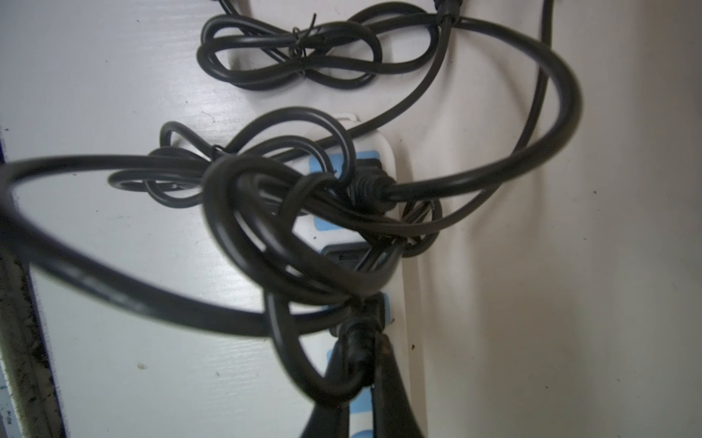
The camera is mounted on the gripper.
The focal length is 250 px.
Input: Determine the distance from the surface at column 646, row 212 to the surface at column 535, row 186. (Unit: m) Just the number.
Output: 0.08
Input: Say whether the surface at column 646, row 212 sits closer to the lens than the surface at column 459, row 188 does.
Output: No
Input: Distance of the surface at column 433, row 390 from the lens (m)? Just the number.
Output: 0.16
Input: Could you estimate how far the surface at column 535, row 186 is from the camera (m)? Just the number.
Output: 0.15
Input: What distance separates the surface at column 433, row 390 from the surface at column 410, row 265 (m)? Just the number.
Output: 0.08
